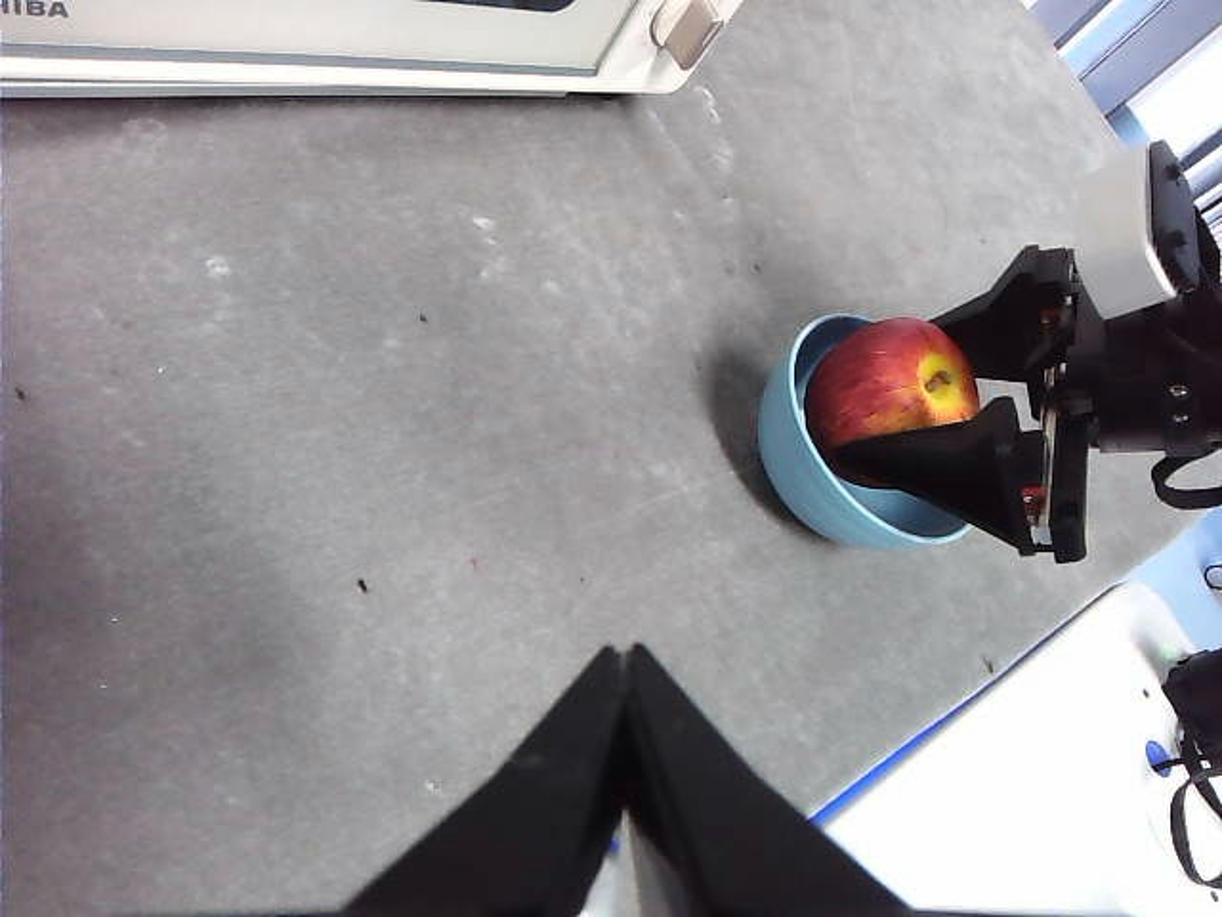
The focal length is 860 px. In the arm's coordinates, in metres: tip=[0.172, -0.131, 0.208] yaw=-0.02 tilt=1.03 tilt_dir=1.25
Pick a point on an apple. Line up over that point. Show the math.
Apple: at (898, 377)
Spot straight below the gripper: (345, 880)
Gap right in the image: about 0.185 m
Gap up in the image: about 0.201 m
Image right, in the arm's axes = (cos(yaw), sin(yaw)) = (cos(-0.02), sin(-0.02)) = (1.000, -0.020)
Image up, in the arm's axes = (-sin(yaw), cos(yaw)) = (0.020, 1.000)
Move = gap right * image right + gap up * image up = 0.185 * (1.000, -0.020) + 0.201 * (0.020, 1.000) = (0.189, 0.197) m
New position = tip + move = (0.172, -0.131) + (0.189, 0.197) = (0.361, 0.066) m
Length of the move = sqrt(0.189^2 + 0.197^2) = 0.273 m
Lined up before moving (within 0.02 m)? 0.273 >= 0.02, so no
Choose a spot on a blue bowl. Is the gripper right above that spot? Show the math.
Blue bowl: at (867, 516)
Spot straight below the gripper: (345, 880)
Gap right in the image: about 0.180 m
Gap up in the image: about 0.144 m
Image right, in the arm's axes = (cos(yaw), sin(yaw)) = (cos(-0.02), sin(-0.02)) = (1.000, -0.020)
Image up, in the arm's axes = (-sin(yaw), cos(yaw)) = (0.020, 1.000)
Move = gap right * image right + gap up * image up = 0.180 * (1.000, -0.020) + 0.144 * (0.020, 1.000) = (0.183, 0.140) m
New position = tip + move = (0.172, -0.131) + (0.183, 0.140) = (0.355, 0.009) m
Length of the move = sqrt(0.183^2 + 0.140^2) = 0.230 m
Lined up (within 0.02 m)? 0.230 >= 0.02, so no
